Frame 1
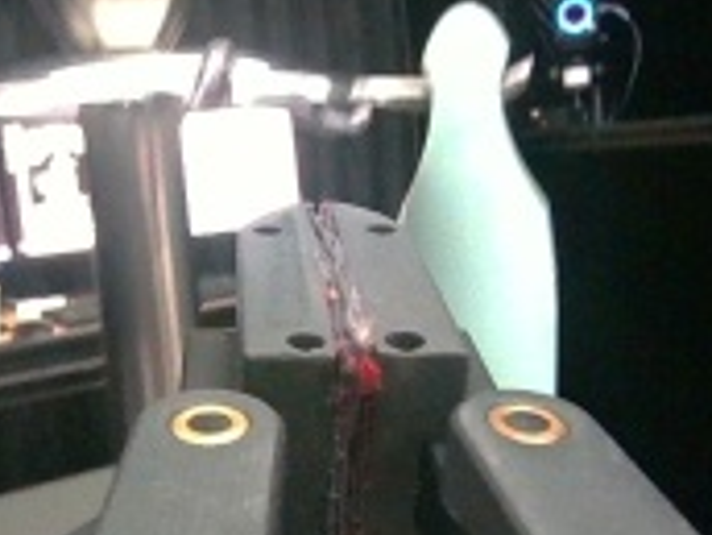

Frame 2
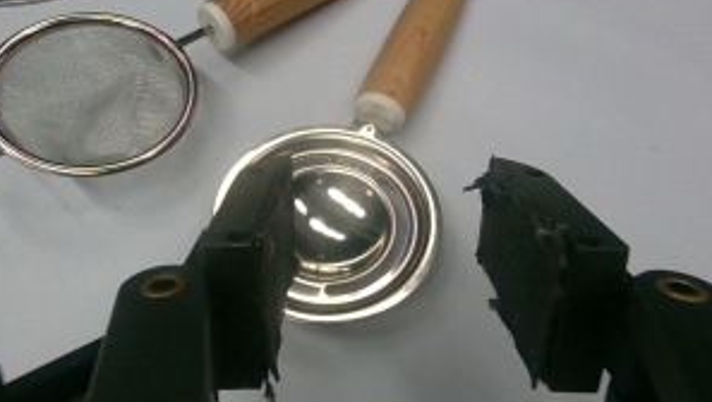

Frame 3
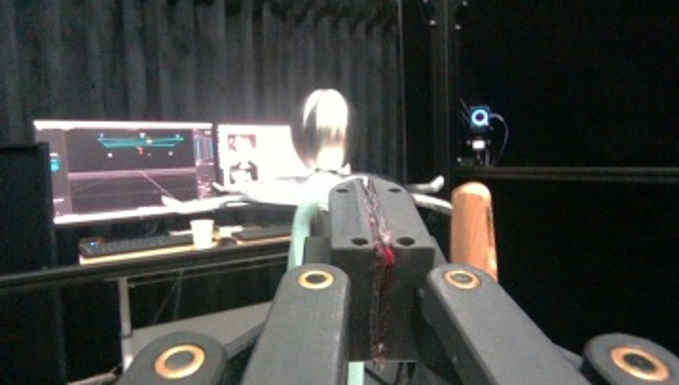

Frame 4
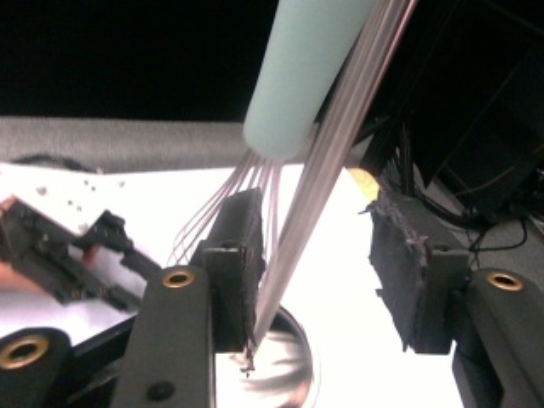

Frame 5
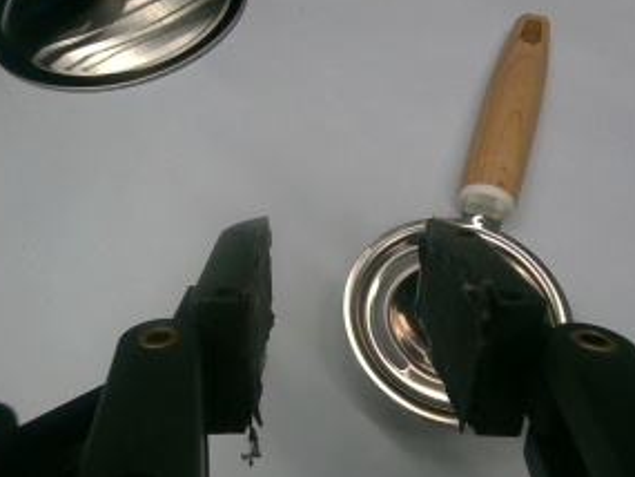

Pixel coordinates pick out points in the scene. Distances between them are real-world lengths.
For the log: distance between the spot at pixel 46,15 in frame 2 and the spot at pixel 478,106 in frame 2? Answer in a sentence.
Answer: The estimated distance from the spot at pixel 478,106 in frame 2 to the spot at pixel 46,15 in frame 2 is 0.20 m.
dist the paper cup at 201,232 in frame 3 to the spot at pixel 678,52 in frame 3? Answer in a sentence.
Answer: The vector from the paper cup at 201,232 in frame 3 to the spot at pixel 678,52 in frame 3 has a length of 1.39 m.
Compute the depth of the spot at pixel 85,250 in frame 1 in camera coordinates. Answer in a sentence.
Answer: As far as I can tell, the spot at pixel 85,250 in frame 1 is 1.68 m from the camera.
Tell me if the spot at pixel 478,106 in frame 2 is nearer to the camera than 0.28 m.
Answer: Yep
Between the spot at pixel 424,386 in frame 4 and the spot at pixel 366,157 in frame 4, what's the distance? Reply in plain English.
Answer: Straight-line distance, the spot at pixel 424,386 in frame 4 to the spot at pixel 366,157 in frame 4: 1.36 m.
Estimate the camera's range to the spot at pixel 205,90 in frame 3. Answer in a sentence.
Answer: From where the picture was taken, the spot at pixel 205,90 in frame 3 is about 2.03 m away.
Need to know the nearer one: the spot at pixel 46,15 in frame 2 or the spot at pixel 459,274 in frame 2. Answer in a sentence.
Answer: Checking the spot at pixel 46,15 in frame 2 against the spot at pixel 459,274 in frame 2, the one with less depth is the spot at pixel 459,274 in frame 2.
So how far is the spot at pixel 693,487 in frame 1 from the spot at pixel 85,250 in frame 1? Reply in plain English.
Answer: Straight-line distance, the spot at pixel 693,487 in frame 1 to the spot at pixel 85,250 in frame 1: 1.12 m.
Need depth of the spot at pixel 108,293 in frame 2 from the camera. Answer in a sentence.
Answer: Seen from the camera, the spot at pixel 108,293 in frame 2 lies at a depth of 0.17 m.
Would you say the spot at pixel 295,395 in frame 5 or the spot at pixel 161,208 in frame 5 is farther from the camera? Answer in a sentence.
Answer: Between the spot at pixel 295,395 in frame 5 and the spot at pixel 161,208 in frame 5, the greater distance from the camera belongs to the spot at pixel 161,208 in frame 5.
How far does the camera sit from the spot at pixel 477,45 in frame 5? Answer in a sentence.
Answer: The spot at pixel 477,45 in frame 5 lies at roughly 0.24 m from the camera.
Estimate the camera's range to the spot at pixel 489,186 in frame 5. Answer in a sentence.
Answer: The camera sees the spot at pixel 489,186 in frame 5 at a depth of 0.18 m.
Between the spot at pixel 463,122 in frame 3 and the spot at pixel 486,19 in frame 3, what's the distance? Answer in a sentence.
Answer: Measured point to point, the spot at pixel 463,122 in frame 3 and the spot at pixel 486,19 in frame 3 are 0.36 m apart.
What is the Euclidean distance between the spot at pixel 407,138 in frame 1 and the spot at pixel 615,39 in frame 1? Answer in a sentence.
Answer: The 3D distance between the spot at pixel 407,138 in frame 1 and the spot at pixel 615,39 in frame 1 comes to 1.28 m.
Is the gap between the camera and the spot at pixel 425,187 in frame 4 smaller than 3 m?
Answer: Yep
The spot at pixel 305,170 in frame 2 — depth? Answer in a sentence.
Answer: The range from the camera to the spot at pixel 305,170 in frame 2 is 0.18 m.
